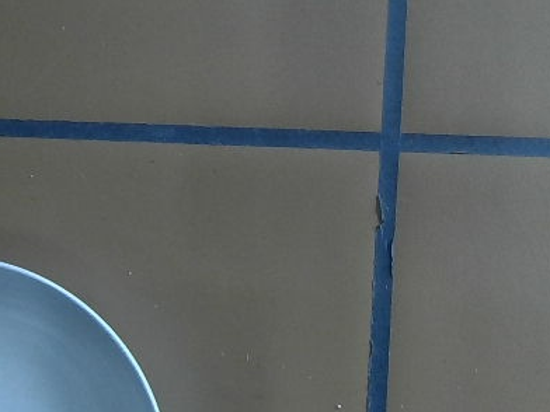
> Along the viewing direction, how far away is point column 201, row 152?
Around 35.3 centimetres.
> How far is point column 493, row 159 from me, looking through this camera?
Around 34.2 centimetres.
> Report the depth value at point column 397, row 309.
Around 33.9 centimetres.
> What's the range from the camera to point column 397, row 72?
Around 34.9 centimetres.
> Distance from camera to point column 466, row 196: does it exceed 70 centimetres? Answer yes or no.
No.
> From where this photo was taken, how far away is point column 170, row 0?
Around 36.1 centimetres.
> Find the depth of point column 23, row 189.
Around 35.9 centimetres.
